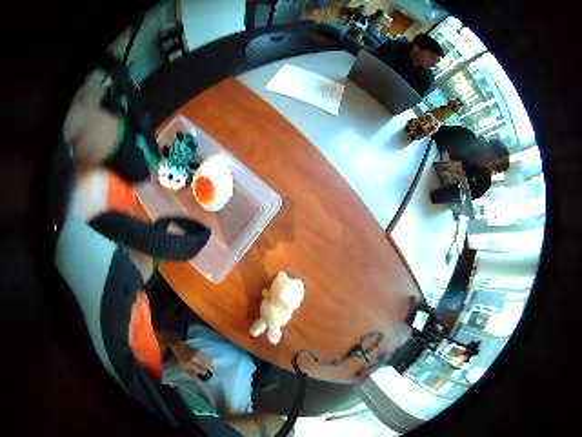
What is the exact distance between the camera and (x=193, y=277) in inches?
11.78

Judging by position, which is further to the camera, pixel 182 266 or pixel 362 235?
pixel 362 235

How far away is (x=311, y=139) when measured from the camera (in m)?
0.400

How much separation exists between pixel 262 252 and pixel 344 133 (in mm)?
466

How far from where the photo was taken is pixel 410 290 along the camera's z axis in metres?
0.440

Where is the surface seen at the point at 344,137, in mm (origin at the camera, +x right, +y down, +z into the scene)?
(171, -253, 426)

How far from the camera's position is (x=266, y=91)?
0.382 m

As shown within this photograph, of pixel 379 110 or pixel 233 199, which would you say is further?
pixel 379 110

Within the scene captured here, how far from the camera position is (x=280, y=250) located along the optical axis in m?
0.356

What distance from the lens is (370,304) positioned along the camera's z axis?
15.76 inches

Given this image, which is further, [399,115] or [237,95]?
[399,115]

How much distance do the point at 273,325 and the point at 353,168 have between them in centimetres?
50.3

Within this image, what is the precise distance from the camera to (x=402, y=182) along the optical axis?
0.470 meters

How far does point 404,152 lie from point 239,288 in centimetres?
82.7

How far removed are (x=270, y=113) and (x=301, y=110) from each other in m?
0.107

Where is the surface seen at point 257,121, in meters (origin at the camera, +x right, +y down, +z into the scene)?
(-0.118, -0.277, 0.369)

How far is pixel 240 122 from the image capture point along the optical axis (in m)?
0.359

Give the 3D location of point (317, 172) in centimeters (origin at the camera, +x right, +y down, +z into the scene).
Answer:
(6.5, -11.3, 39.4)

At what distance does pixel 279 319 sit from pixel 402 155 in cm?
75.2

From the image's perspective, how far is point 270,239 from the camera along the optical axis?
1.158 feet

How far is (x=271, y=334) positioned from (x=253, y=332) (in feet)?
0.146
